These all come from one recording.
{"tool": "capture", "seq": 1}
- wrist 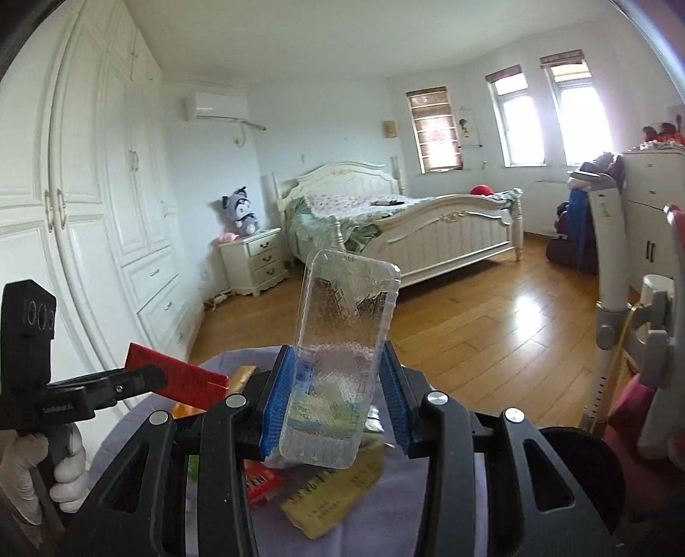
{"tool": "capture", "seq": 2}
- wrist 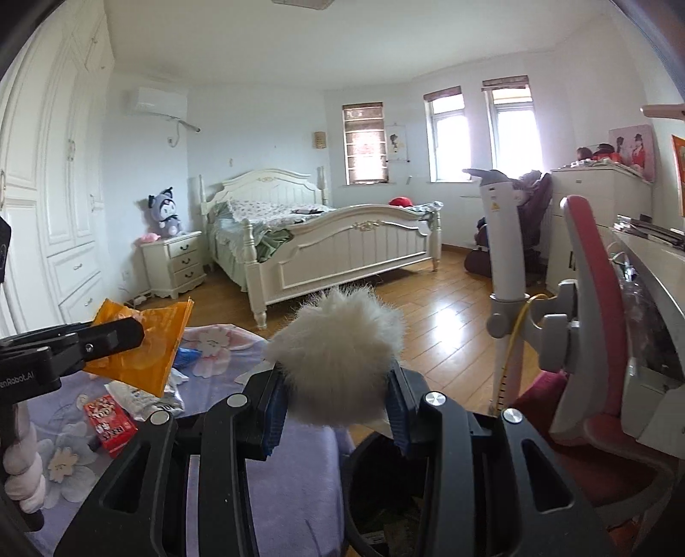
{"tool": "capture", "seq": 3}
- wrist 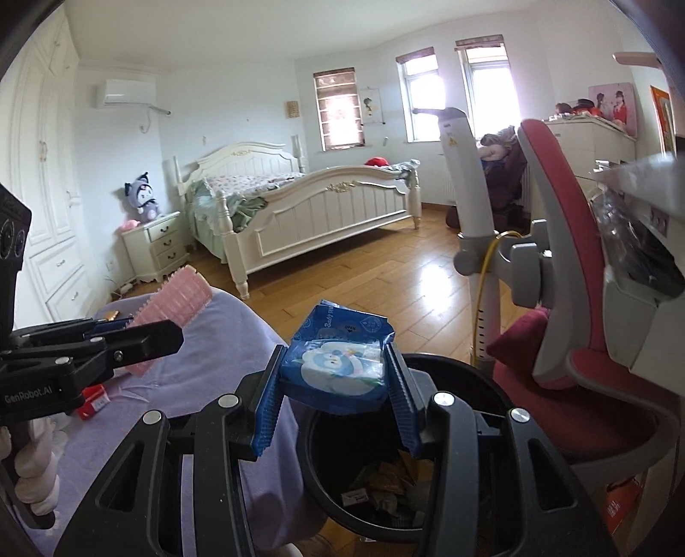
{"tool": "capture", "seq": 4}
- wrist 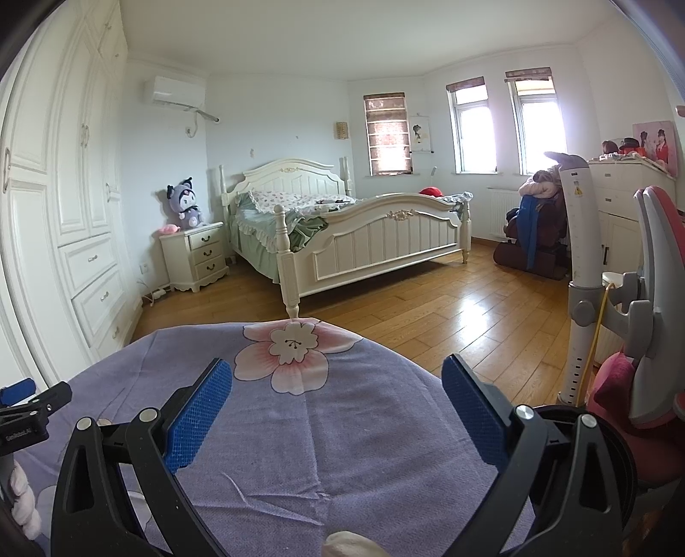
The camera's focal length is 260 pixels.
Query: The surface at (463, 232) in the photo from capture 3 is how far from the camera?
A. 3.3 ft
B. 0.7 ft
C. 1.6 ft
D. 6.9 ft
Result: C
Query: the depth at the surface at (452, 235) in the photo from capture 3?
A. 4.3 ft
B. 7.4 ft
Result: B
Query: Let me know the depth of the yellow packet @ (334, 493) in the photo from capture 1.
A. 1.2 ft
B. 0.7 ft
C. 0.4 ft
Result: B
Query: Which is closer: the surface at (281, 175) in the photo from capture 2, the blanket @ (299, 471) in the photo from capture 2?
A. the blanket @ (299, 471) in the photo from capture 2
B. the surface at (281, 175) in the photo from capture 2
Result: A
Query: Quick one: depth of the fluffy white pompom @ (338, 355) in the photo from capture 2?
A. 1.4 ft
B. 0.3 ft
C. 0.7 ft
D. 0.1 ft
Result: B
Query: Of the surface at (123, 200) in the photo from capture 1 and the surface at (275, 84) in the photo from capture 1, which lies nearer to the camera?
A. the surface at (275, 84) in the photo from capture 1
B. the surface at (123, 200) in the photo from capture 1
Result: B
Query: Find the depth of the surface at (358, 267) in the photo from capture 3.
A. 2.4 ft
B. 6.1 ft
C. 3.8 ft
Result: B
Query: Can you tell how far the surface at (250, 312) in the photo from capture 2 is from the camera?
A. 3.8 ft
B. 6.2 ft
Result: B
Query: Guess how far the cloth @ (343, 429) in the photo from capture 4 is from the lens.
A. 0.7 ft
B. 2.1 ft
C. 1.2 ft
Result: A
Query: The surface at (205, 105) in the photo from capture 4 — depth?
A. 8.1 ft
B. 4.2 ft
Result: A
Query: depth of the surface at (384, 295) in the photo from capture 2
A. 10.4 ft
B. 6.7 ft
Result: B
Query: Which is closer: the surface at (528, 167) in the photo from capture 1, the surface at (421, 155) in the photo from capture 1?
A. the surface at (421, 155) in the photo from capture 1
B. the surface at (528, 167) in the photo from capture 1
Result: B
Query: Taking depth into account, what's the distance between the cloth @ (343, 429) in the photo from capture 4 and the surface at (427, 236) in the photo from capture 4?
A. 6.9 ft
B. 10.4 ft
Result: A
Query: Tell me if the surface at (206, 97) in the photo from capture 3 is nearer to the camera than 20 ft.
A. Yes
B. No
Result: A
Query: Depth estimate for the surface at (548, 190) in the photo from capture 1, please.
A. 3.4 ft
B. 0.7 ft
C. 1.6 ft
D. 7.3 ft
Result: D
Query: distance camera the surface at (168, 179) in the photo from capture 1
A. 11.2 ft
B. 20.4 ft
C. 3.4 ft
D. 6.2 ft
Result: D
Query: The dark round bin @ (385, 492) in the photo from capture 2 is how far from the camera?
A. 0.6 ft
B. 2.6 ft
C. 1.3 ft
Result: C
